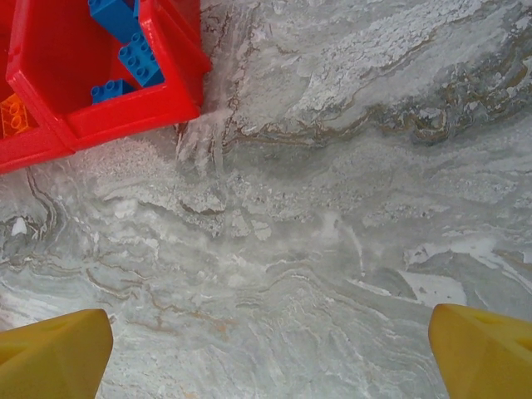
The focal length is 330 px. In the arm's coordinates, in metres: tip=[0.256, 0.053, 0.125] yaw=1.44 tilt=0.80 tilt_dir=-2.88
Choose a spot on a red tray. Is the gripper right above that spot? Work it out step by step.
Red tray: at (63, 54)
Going straight down, the gripper lands at: (339, 306)
Error right in the picture ≈ -0.197 m
Error up in the picture ≈ 0.200 m
Picture right, in the arm's axes = (cos(yaw), sin(yaw)) = (cos(1.44), sin(1.44)) = (0.130, 0.991)
Picture up, in the arm's axes = (-sin(yaw), cos(yaw)) = (-0.991, 0.130)
Move = error right * picture right + error up * picture up = -0.197 * (0.130, 0.991) + 0.200 * (-0.991, 0.130) = (-0.224, -0.169) m
Goal = tip + move = (0.256, 0.053) + (-0.224, -0.169) = (0.032, -0.116) m
Length of the move = sqrt((-0.224)^2 + (-0.169)^2) = 0.281 m
Lined up (within 0.02 m)? 0.281 >= 0.02, so no
